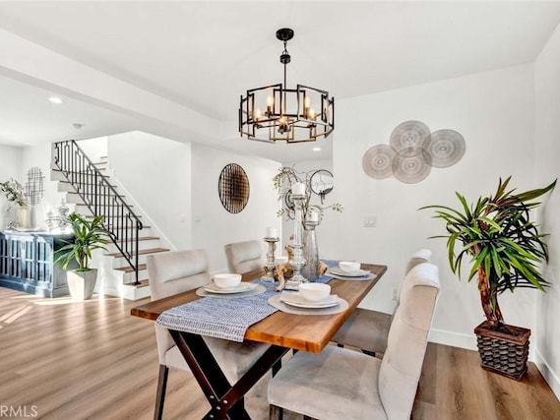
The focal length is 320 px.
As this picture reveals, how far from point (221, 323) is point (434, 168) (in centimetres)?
262

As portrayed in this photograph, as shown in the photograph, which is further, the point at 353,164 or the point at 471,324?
the point at 353,164

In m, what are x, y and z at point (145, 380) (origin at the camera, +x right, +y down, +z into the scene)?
(-0.97, 1.23, 2.26)

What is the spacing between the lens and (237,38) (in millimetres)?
2320

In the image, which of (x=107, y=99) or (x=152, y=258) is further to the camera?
(x=107, y=99)

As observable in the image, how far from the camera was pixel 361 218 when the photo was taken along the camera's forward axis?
3.39m

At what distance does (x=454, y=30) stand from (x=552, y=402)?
8.35ft

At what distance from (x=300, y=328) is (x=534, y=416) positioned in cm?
176

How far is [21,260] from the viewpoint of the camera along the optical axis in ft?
15.9

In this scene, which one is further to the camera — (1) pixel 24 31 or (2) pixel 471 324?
(2) pixel 471 324

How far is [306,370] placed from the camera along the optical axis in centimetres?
147

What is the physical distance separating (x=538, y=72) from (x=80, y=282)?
5.46m

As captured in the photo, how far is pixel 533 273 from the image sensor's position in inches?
85.7

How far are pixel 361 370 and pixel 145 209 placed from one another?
5.07 m

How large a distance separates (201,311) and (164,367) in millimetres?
568

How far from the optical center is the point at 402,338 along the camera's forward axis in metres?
1.20

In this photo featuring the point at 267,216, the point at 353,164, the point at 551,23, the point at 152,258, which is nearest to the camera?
the point at 152,258

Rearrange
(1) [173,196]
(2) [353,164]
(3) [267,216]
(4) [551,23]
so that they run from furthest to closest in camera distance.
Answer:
1. (3) [267,216]
2. (1) [173,196]
3. (2) [353,164]
4. (4) [551,23]

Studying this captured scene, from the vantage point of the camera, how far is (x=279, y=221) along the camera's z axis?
7388mm

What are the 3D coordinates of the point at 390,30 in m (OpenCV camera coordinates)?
(0.78, -1.26, 2.25)

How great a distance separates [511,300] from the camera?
108 inches

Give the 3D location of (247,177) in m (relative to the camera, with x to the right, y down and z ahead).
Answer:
(-0.67, -0.67, 6.51)

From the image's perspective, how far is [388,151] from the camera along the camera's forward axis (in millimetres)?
3260
